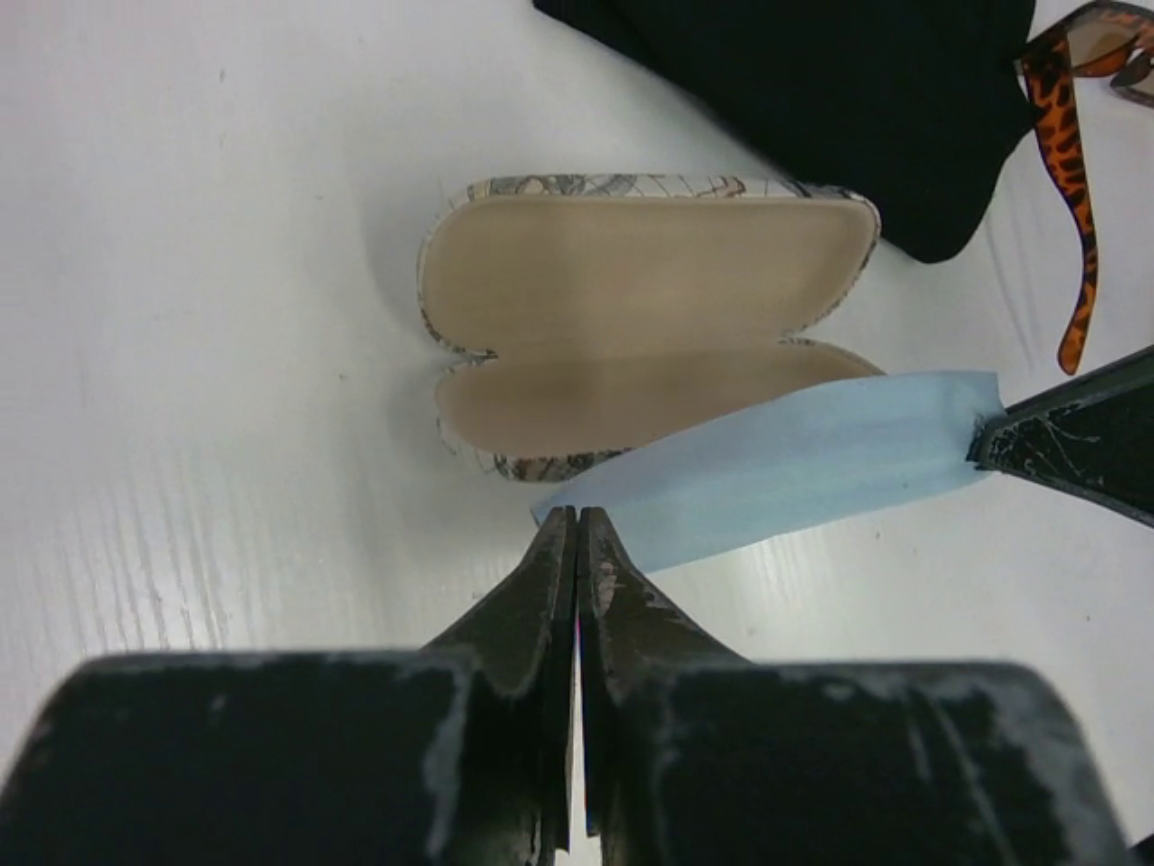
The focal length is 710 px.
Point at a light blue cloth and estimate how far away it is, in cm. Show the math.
Pixel: (839, 450)
Edges: (754, 407), (788, 530)
Span in the image = √((788 − 754)² + (530 − 407)²) = 128 px
Physical span ≈ 3.4 cm
Distance = focal length × physical span ÷ span in the image = 710 × 3.4 ÷ 128 = 18.9 cm
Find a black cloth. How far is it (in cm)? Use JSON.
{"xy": [891, 100], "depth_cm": 28.6}
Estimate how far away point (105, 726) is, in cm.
3.2
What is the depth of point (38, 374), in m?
0.191
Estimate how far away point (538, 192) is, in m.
0.191
